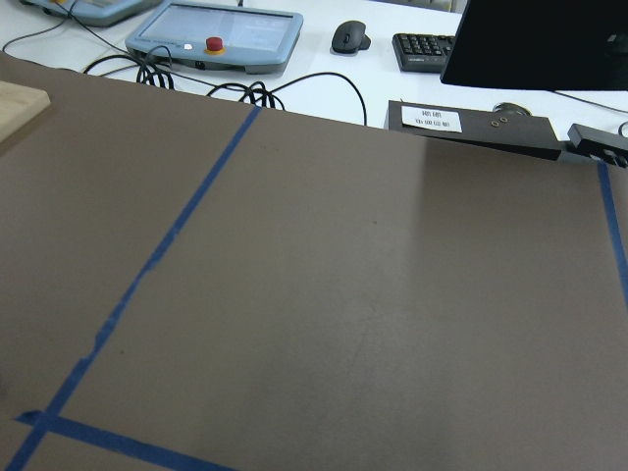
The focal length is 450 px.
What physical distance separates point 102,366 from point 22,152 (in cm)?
28.1

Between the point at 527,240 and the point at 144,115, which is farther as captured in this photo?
the point at 144,115

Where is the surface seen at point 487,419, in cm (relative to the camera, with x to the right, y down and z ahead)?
(11.8, 12.8, 31.2)

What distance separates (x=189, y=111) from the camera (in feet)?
1.774

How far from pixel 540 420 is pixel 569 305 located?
112 mm

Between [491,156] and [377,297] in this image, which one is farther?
[491,156]

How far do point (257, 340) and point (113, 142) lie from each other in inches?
11.50

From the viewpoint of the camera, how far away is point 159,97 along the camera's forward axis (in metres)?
0.557

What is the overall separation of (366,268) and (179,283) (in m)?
0.159

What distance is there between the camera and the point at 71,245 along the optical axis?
1.292ft

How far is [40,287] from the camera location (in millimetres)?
363

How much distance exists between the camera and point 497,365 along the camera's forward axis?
13.40 inches

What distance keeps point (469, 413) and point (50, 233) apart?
374 millimetres

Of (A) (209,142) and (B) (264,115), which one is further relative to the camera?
(B) (264,115)

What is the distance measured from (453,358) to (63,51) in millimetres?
862

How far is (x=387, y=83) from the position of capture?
2.676ft

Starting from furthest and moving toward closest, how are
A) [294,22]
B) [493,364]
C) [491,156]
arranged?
[294,22], [491,156], [493,364]

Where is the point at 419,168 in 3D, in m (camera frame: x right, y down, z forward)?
(0.113, -0.071, 0.493)

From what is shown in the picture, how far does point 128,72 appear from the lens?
0.791 metres

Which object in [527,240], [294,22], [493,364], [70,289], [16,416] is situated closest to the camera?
[16,416]

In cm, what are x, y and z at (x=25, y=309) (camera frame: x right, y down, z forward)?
(-22.4, 5.8, 34.9)

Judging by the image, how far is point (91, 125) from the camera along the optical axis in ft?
1.678

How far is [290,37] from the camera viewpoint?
2.794ft
